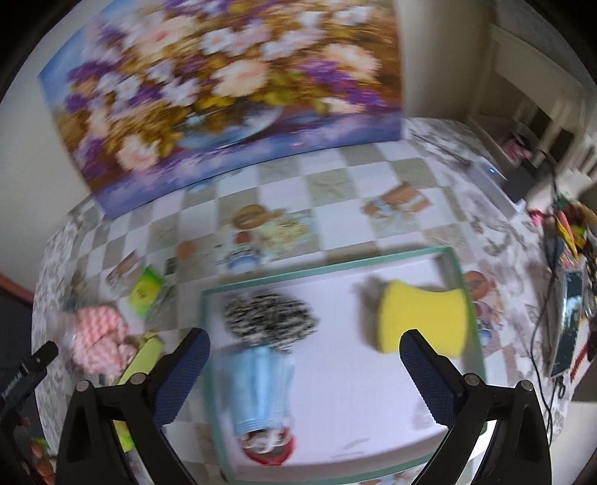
camera-nearest of point (446, 277) and the light blue face mask at (258, 392):
light blue face mask at (258, 392)
which farther the yellow sponge at (422, 317) vs the floral painting at (224, 86):
floral painting
depth separation the white tray at (461, 284) to point (180, 324) (millimeters):
45
3D distance between the black-and-white scrubber at (271, 319) and the light blue face mask at (258, 392) (millimeters):
74
distance from camera to the black-and-white scrubber at (271, 319) (millimeters):
216
far object point (282, 443) vs point (204, 431):
point (204, 431)
point (343, 308) camera distance (millimeters):
241
point (395, 232) vs point (271, 421) closest:
point (271, 421)
